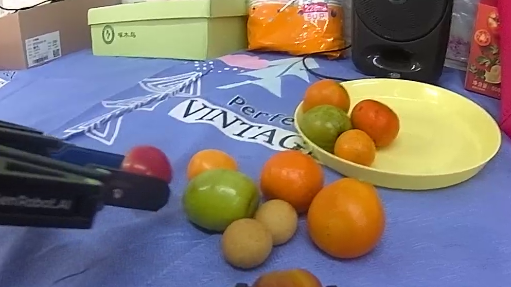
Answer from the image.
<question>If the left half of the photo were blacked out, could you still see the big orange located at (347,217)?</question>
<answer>yes</answer>
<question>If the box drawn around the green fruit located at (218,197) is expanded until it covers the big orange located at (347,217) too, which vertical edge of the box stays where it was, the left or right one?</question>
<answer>left</answer>
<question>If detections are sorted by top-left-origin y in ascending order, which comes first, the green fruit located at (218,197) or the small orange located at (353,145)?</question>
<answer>the small orange</answer>
